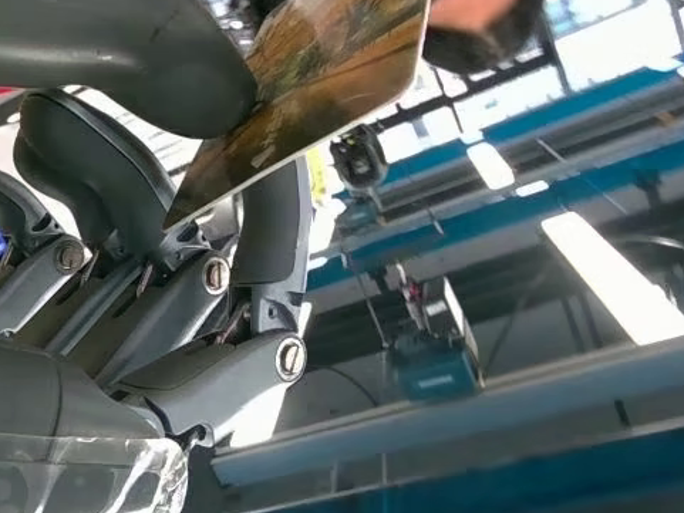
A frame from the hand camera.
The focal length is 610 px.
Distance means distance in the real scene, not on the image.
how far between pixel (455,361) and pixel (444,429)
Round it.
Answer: 0.4 metres
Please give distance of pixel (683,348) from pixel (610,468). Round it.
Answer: 0.5 metres
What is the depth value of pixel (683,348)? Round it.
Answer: 2.2 metres
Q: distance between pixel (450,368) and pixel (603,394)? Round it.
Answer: 0.6 metres
